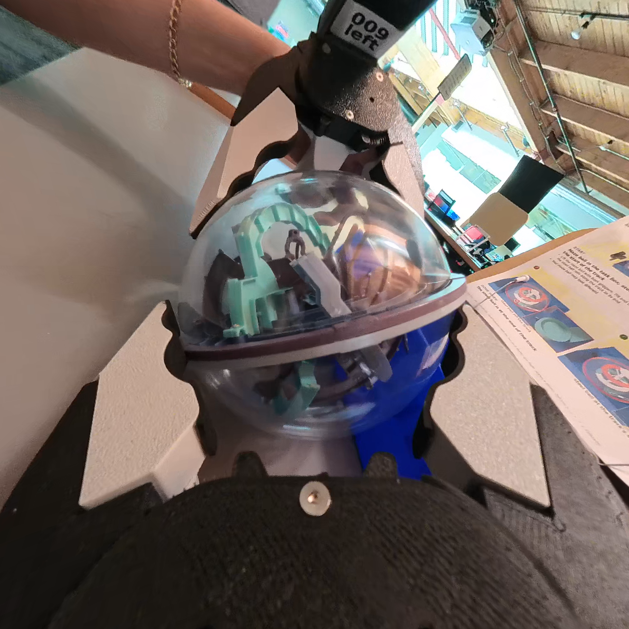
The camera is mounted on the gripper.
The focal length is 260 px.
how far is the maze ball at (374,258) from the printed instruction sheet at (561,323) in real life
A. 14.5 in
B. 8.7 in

A. 14.5 in

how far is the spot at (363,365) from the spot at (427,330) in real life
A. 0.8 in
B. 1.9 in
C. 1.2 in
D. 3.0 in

C. 1.2 in

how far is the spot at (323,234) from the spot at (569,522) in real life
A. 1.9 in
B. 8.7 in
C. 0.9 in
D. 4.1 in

D. 4.1 in

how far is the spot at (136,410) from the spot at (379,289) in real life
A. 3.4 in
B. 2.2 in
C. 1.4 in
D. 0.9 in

A. 3.4 in

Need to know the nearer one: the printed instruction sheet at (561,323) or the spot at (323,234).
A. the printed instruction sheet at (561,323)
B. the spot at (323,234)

B. the spot at (323,234)

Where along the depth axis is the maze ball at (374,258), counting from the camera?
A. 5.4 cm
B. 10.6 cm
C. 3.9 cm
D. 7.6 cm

B. 10.6 cm

